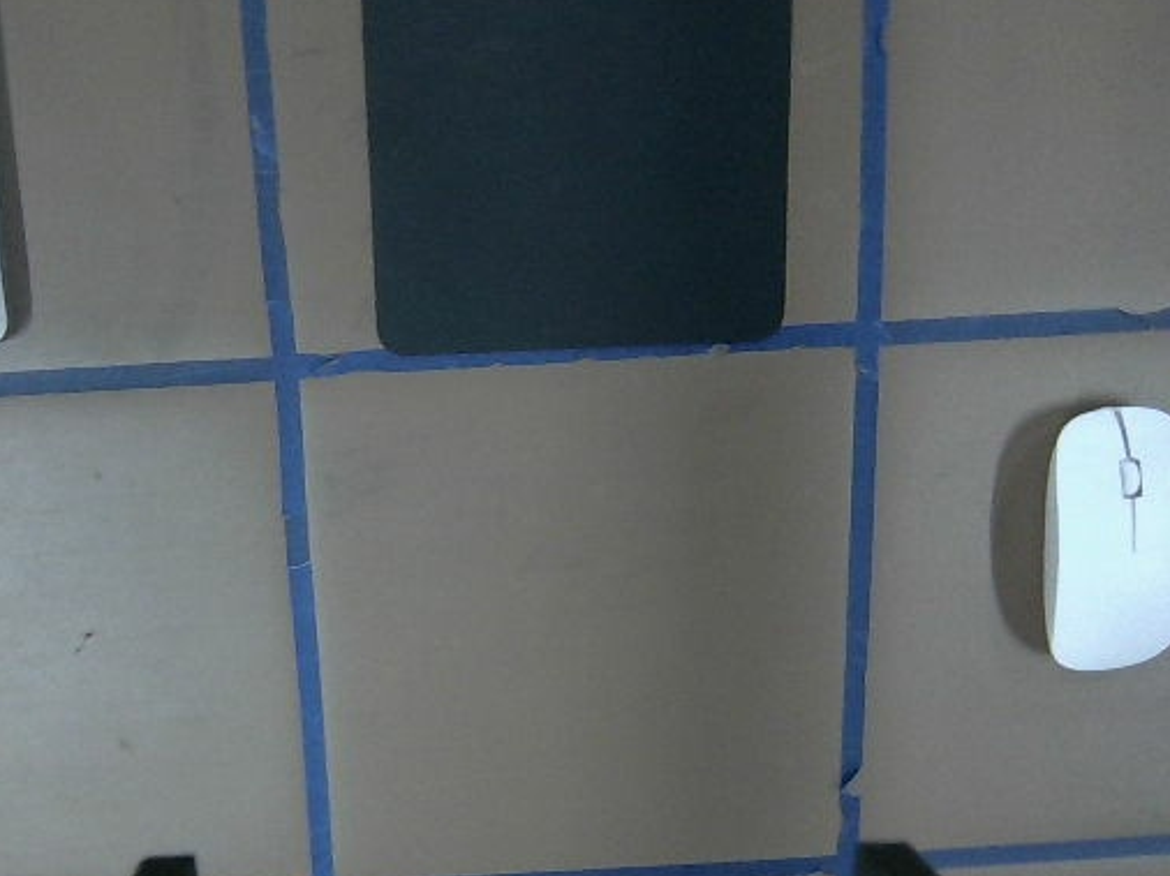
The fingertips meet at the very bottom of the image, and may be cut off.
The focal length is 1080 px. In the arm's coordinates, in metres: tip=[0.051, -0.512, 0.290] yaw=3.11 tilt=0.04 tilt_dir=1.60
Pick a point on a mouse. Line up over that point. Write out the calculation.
Mouse: pixel (1111, 486)
Going straight down, the gripper lands at: (467, 517)
Offset right in the image ≈ 0.257 m
Offset up in the image ≈ 0.012 m
Image right, in the arm's axes = (cos(yaw), sin(yaw)) = (cos(3.11), sin(3.11)) = (-1.000, 0.032)
Image up, in the arm's axes = (-sin(yaw), cos(yaw)) = (-0.032, -1.000)
Move = offset right × image right + offset up × image up = 0.257 × (-1.000, 0.032) + 0.012 × (-0.032, -1.000) = (-0.257, -0.004) m
Goal = tip + move = (0.051, -0.512) + (-0.257, -0.004) = (-0.206, -0.516) m
Length of the move = √((-0.257)² + (-0.004)²) = 0.257 m
Lined up already (within 0.02 m)? 0.257 ≥ 0.02, so no
